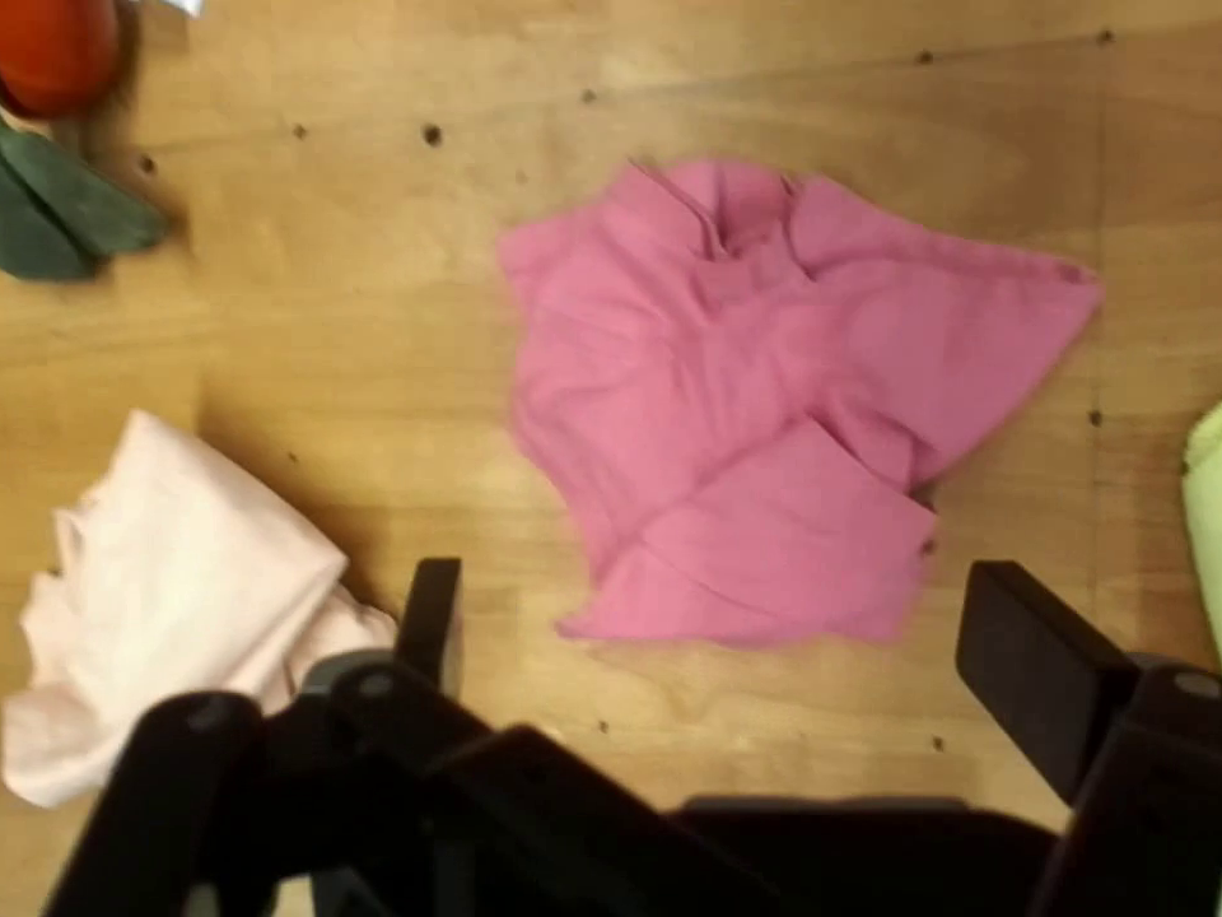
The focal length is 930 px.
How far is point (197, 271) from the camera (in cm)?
49.6
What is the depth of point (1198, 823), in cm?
8.5
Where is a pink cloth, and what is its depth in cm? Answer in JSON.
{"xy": [782, 348], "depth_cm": 38.8}
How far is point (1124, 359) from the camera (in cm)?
39.6
